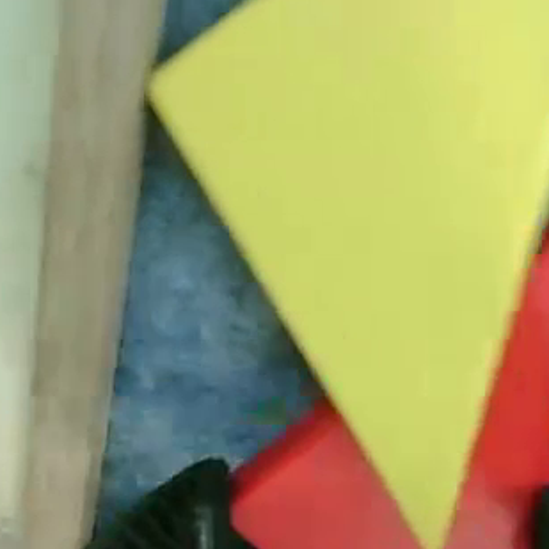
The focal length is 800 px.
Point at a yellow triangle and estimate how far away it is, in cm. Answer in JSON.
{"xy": [372, 121], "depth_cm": 8.7}
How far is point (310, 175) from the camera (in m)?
0.090
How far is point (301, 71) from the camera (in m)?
0.088
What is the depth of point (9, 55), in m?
0.095
